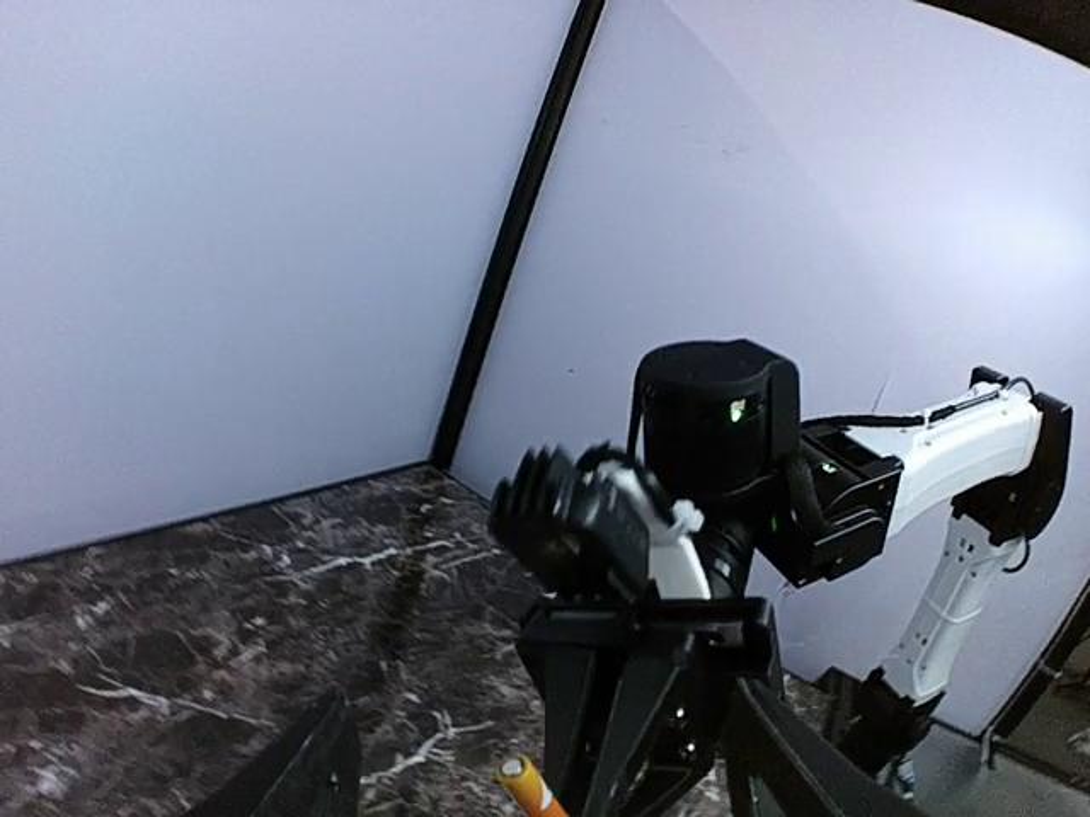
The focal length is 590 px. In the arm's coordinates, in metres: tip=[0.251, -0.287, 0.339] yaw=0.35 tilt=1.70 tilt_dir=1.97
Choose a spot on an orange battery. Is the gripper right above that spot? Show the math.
Orange battery: pixel (520, 778)
Where the gripper would land: below the picture
Error right in the picture ≈ 0.008 m
Error up in the picture ≈ 0.019 m
Picture right, in the arm's axes = (cos(yaw), sin(yaw)) = (cos(0.35), sin(0.35)) = (0.939, 0.343)
Picture up, in the arm's axes = (-sin(yaw), cos(yaw)) = (-0.343, 0.939)
Move = error right · picture right + error up · picture up = 0.008 · (0.939, 0.343) + 0.019 · (-0.343, 0.939) = (0.001, 0.021) m
New position = tip + move = (0.251, -0.287) + (0.001, 0.021) = (0.252, -0.266) m
Length of the move = √(0.001² + 0.021²) = 0.021 m
Lined up (within 0.02 m)? 0.021 ≥ 0.02, so no
